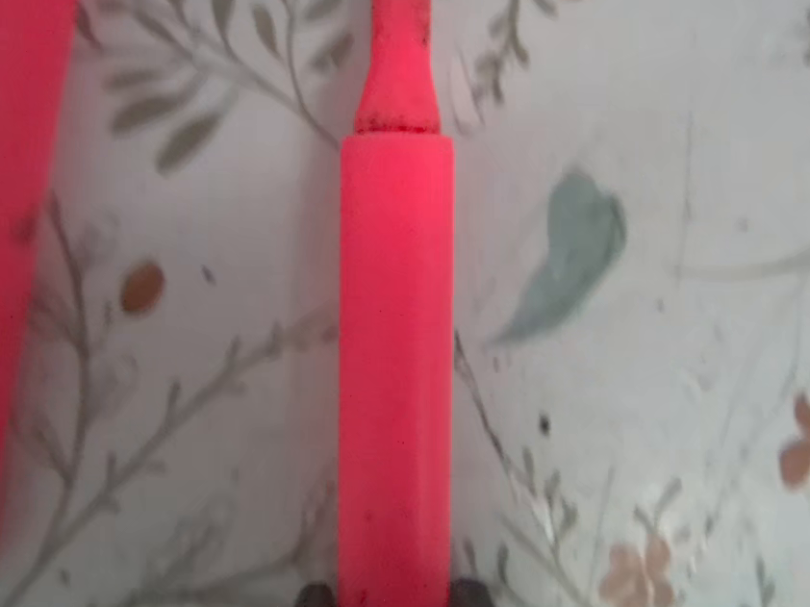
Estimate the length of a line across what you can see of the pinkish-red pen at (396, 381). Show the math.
Actual span ≈ 1.5 cm
Endpoints: (338, 381), (451, 382)
Span in pixels = √((451 − 338)² + (382 − 381)²) = 113 px
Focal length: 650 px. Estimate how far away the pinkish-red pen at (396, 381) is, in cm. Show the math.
Depth = focal length × actual span / span in pixels = 650 × 1.5 / 113 = 8.6 cm
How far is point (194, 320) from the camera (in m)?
0.10
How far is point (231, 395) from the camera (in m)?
0.10
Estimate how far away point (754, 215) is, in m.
0.10
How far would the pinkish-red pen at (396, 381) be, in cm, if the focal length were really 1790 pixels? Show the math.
Depth = focal length × actual span / span in pixels = 1790 × 1.5 / 113 = 23.8 cm
